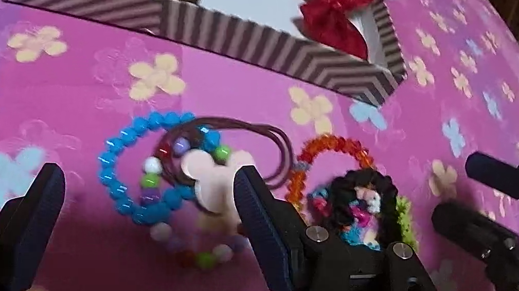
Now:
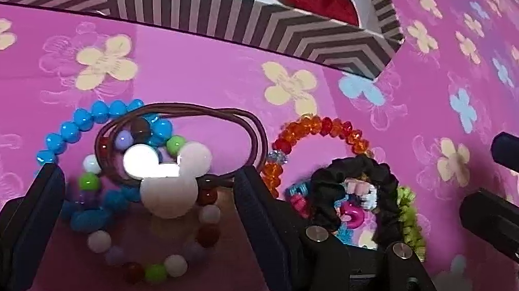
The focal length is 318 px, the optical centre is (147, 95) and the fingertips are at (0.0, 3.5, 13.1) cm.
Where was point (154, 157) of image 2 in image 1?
[210, 161]
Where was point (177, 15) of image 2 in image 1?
[220, 40]
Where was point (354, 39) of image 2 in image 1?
[366, 72]
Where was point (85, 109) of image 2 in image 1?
[143, 117]
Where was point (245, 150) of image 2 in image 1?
[275, 159]
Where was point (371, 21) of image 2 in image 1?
[379, 56]
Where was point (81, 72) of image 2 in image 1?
[134, 84]
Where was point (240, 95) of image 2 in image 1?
[271, 114]
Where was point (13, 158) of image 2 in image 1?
[73, 158]
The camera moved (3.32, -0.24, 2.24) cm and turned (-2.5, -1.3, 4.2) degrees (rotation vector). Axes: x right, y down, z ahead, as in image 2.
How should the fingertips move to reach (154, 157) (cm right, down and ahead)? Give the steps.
Match in image 1: (210, 161)
Lens distortion: small
With the camera's turn undone = (210, 161) rotated by (2.5, 1.3, -4.2) degrees = (221, 142)
Shift in x = 221 − 154 = 67 px
Pixels from centre = 221 − 147 = 74 px
Depth = (focal length × move right − pixels from centre × move ahead) ÷ shift = (318 × 3.32 − 74 × 2.24) ÷ 67 = (1055.76 − 165.76) ÷ 67 = 890 ÷ 67 = 13.3 cm
Right of the camera = (x − centre x) × depth ÷ focal length = (154 − 147) × 13.3 ÷ 318 = 0.3 cm
Down from the camera = (y − centre y) × depth ÷ focal length = (157 − 95) × 13.3 ÷ 318 = 2.6 cm
From the fingertips = (right, down, depth) − fingertips = (0.3, 2.6, 13.3) − (0.0, 3.5, 13.1) = (0.3, -0.9, 0.2) cm
If I closed now, would that point be between the fingertips? yes
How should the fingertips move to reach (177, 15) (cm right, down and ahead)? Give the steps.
Match in image 1: (220, 40)
Lens distortion: small
With the camera's turn undone = (220, 40) rotated by (2.5, 1.3, -4.2) degrees = (224, 20)
Shift in x = 224 − 177 = 47 px
Pixels from centre = 224 − 147 = 77 px
Depth = (focal length × move right − pixels from centre × move ahead) ÷ shift = (318 × 3.32 − 77 × 2.24) ÷ 47 = (1055.76 − 172.48) ÷ 47 = 883.28 ÷ 47 = 18.8 cm
Right of the camera = (x − centre x) × depth ÷ focal length = (177 − 147) × 18.8 ÷ 318 = 1.8 cm
Down from the camera = (y − centre y) × depth ÷ focal length = (15 − 95) × 18.8 ÷ 318 = -4.7 cm
From the fingertips = (right, down, depth) − fingertips = (1.8, -4.7, 18.8) − (0.0, 3.5, 13.1) = (1.8, -8.2, 5.7) cm
If I closed now, would that point be between the fingertips? no
